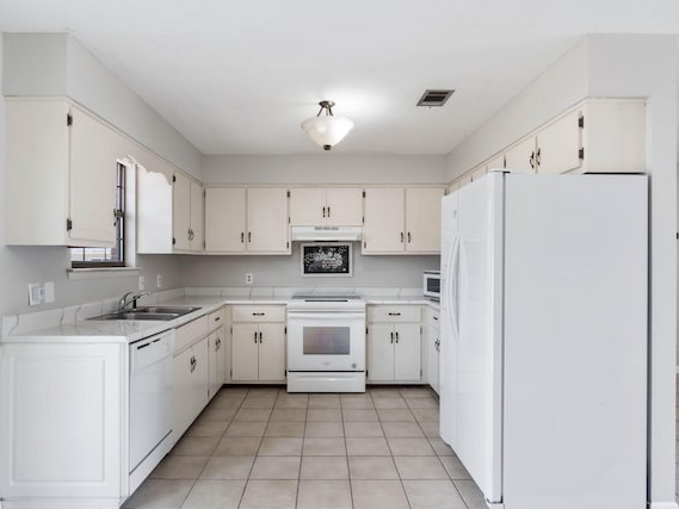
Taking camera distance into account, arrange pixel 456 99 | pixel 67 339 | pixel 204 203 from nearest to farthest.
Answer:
pixel 67 339, pixel 456 99, pixel 204 203

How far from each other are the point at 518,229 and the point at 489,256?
0.19 metres

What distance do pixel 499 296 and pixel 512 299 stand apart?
7 centimetres

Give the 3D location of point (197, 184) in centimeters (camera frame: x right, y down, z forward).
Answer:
(-145, -72, 435)

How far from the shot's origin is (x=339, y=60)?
8.01 ft

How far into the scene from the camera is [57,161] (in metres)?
2.10

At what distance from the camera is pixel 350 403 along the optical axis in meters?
3.86

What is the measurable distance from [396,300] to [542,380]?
226cm

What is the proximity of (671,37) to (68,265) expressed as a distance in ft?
11.5

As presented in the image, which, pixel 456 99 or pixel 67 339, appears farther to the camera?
pixel 456 99

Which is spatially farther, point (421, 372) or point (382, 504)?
point (421, 372)

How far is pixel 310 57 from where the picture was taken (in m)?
2.41

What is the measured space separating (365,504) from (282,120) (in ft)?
9.05

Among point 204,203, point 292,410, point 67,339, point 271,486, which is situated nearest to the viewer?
point 67,339

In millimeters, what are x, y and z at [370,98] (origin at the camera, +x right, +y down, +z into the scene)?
(215, -1093, 3016)

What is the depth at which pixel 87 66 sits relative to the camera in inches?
90.1

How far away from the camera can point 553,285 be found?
6.92 ft

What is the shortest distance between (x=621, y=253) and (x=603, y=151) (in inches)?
20.2

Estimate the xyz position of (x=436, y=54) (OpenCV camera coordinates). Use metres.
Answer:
(0.53, -1.10, 2.38)

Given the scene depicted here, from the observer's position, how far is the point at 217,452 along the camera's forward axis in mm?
2842

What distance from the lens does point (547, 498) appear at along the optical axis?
2085 millimetres

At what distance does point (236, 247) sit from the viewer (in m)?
4.54

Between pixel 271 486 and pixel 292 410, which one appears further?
pixel 292 410
